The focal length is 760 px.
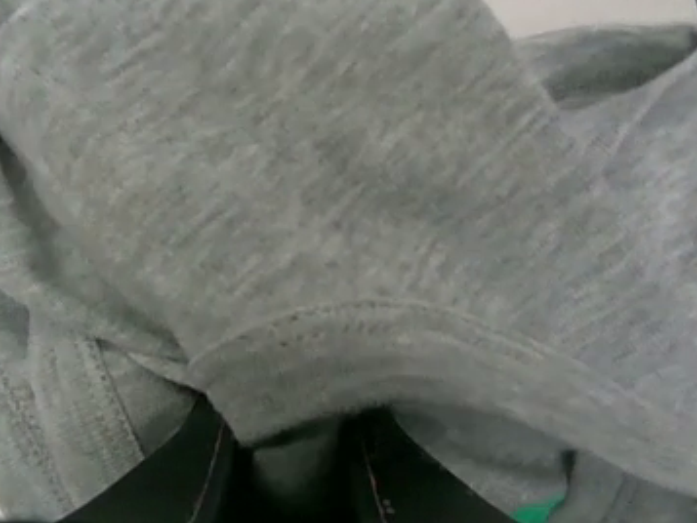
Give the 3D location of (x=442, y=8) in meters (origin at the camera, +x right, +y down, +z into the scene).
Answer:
(0.014, -0.037, 0.115)

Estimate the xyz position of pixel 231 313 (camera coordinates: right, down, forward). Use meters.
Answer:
(-0.017, 0.008, 0.109)

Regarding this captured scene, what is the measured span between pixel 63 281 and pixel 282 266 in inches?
1.54

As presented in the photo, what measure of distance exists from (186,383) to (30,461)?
0.108 ft

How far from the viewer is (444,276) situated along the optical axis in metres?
0.11

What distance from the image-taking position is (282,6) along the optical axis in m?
0.11

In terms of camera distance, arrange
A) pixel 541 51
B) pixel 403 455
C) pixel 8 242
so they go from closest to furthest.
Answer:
pixel 403 455 < pixel 8 242 < pixel 541 51

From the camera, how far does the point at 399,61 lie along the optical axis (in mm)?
112

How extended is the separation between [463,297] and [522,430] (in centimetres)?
2.5

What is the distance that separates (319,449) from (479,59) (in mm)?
61

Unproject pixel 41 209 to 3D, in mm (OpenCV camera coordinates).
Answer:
(-51, -9, 123)

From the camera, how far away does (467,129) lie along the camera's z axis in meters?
0.11

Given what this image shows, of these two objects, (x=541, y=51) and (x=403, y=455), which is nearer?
(x=403, y=455)

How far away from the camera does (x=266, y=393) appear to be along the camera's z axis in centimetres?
10.6

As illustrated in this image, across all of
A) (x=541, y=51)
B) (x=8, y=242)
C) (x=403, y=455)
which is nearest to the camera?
(x=403, y=455)

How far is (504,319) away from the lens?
11.1cm

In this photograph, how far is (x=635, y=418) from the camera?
11.5 centimetres

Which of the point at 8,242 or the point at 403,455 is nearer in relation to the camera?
the point at 403,455

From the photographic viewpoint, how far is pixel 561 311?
11.4cm

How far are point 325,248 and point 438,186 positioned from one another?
0.02 metres

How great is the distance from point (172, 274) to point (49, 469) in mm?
43

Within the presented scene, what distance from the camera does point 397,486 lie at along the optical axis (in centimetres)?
8.7
